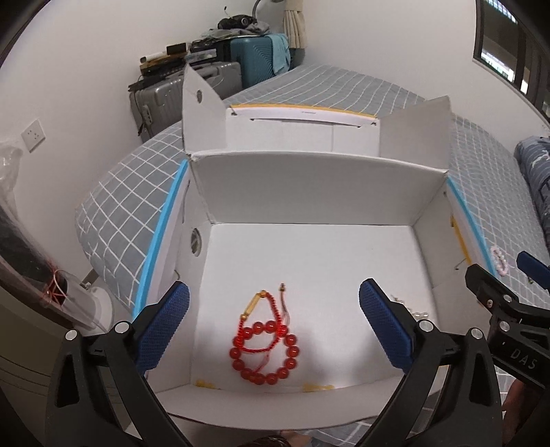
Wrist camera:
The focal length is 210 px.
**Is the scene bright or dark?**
Bright and evenly lit

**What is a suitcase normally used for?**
Carrying belongings when travelling

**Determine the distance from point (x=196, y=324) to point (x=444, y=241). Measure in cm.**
I'd say 33.6 cm.

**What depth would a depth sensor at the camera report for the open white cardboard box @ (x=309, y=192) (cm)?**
25.0 cm.

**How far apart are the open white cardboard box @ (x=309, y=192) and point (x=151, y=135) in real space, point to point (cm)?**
Approximately 71.2 cm.

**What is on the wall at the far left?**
It is a white electrical outlet.

